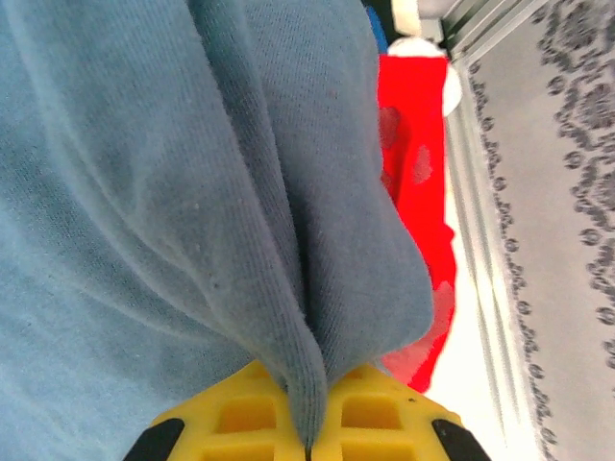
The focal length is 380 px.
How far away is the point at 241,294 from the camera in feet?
0.20

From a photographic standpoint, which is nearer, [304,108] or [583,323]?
[304,108]

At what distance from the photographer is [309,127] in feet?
0.22

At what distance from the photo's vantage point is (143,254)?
7.1 centimetres

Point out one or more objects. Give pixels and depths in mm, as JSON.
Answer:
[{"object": "blue cloth", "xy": [193, 191], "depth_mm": 59}, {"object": "red shirt", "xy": [412, 191], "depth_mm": 154}]

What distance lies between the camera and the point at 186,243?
0.201ft

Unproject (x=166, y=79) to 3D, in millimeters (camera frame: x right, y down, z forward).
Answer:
(-22, -24, 58)

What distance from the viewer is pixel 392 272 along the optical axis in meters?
0.07

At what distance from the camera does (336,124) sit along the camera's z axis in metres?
0.07

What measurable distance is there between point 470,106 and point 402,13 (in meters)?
0.11

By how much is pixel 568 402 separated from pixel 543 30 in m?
0.30

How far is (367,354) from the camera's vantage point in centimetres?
7.3

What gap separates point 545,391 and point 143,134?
0.40 metres

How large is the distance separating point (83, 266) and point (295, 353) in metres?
0.06

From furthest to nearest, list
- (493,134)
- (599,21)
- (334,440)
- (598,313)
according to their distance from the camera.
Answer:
(493,134) > (598,313) > (599,21) > (334,440)

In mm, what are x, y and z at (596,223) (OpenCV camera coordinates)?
(208, -8, 269)

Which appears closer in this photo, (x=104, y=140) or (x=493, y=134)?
(x=104, y=140)

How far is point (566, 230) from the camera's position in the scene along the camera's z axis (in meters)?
0.29
